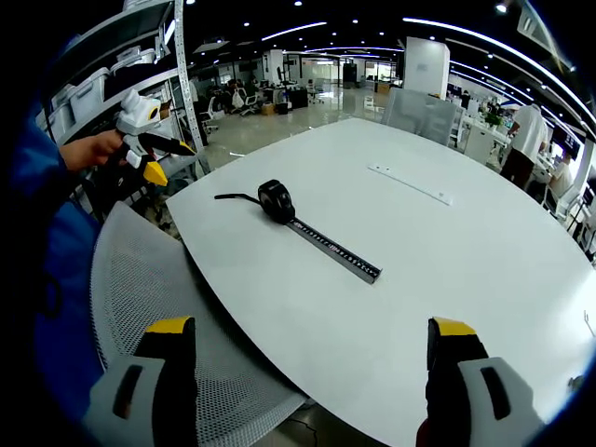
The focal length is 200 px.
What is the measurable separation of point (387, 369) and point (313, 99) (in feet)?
20.73

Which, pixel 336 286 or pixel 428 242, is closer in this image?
pixel 336 286

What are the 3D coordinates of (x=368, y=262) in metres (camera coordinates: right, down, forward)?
(0.120, 0.064, 0.361)

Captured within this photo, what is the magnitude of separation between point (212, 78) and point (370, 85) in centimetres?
506.0

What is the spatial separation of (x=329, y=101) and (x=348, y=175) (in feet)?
18.71

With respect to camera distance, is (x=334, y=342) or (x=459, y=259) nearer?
(x=334, y=342)

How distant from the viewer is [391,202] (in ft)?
1.58

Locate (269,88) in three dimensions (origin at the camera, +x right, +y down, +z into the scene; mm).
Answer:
(-997, -3896, 4481)

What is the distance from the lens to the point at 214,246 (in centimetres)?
40.9

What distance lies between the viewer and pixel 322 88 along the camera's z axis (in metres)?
5.14

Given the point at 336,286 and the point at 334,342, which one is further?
the point at 336,286

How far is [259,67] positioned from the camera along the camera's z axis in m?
4.77

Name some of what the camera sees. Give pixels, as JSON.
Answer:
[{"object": "chair", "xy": [159, 279]}]

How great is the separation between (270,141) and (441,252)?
3.23 meters

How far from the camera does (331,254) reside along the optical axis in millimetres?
371

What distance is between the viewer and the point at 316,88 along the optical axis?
506.5 cm

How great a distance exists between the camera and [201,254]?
394mm

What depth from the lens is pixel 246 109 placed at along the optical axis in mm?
4782
